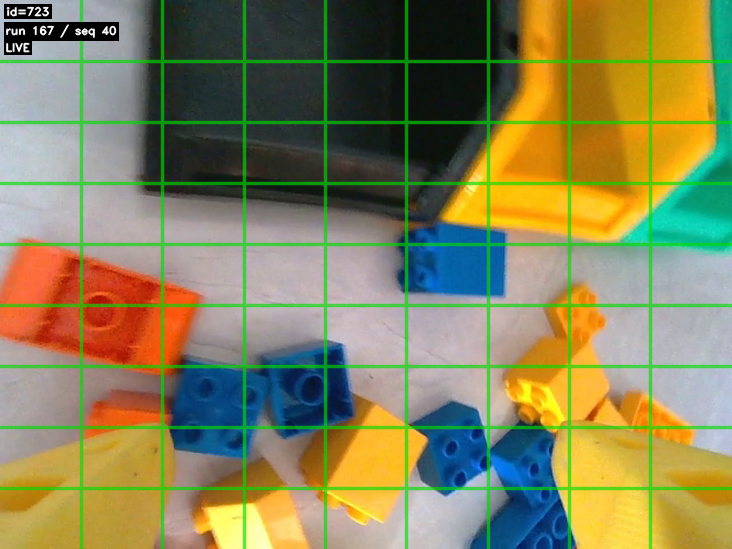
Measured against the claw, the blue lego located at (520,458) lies right.
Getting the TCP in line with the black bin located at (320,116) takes two centimetres left and five centimetres up.
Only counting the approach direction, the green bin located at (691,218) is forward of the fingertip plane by eighteen centimetres.
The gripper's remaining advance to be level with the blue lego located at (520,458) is ten centimetres.
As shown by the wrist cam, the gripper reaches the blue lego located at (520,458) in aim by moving down.
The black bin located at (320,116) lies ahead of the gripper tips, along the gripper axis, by fifteen centimetres.
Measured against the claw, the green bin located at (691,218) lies right.
